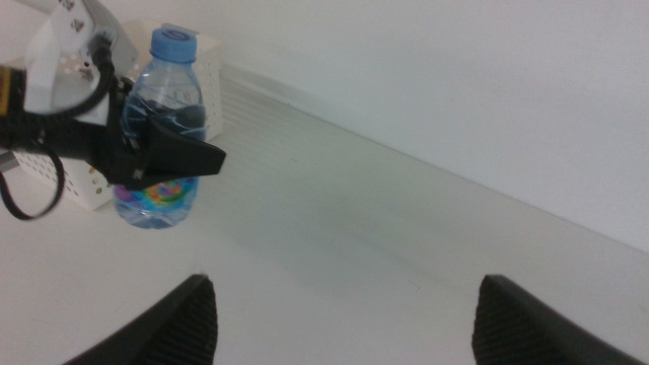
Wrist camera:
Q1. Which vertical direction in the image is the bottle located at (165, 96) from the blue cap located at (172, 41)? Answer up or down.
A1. down

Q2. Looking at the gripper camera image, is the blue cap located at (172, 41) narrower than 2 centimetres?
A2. No.

